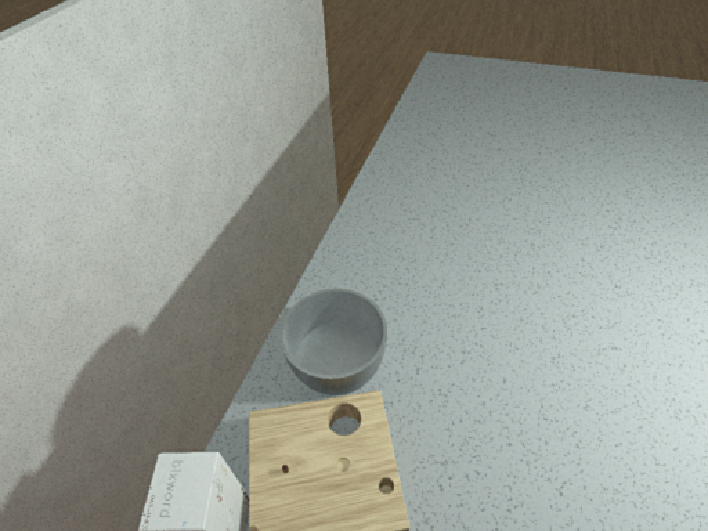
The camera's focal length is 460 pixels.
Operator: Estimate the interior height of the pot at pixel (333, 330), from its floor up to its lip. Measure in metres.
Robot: ~0.058 metres
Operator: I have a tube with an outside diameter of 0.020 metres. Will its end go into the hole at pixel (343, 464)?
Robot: no
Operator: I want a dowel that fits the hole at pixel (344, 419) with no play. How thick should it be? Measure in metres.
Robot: ~0.038 metres
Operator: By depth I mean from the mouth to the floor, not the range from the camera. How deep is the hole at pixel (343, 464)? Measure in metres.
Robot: ~0.005 metres
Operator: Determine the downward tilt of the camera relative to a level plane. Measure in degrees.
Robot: ~48°
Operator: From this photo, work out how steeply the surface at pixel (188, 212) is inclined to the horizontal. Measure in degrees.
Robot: ~90°
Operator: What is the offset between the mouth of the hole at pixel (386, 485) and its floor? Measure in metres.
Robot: ~0.026 metres
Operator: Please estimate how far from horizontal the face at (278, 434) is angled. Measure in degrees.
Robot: ~0°
